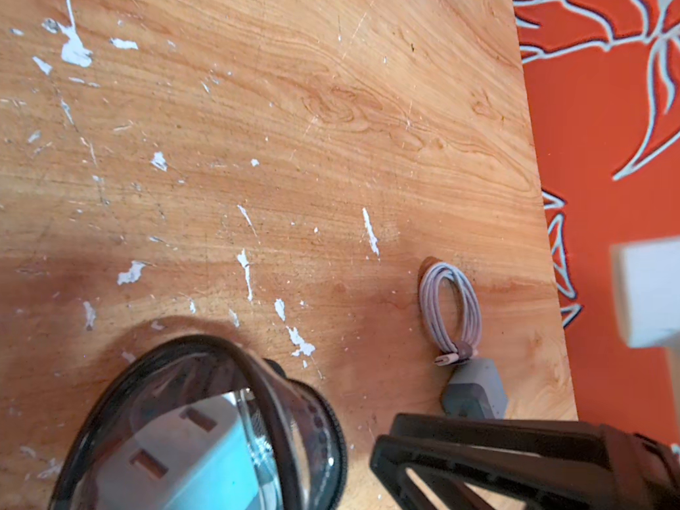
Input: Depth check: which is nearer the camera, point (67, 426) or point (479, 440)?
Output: point (67, 426)
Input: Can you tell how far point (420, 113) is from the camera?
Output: approx. 0.360 m
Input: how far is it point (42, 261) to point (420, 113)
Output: approx. 0.293 m
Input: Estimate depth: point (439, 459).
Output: approx. 0.168 m
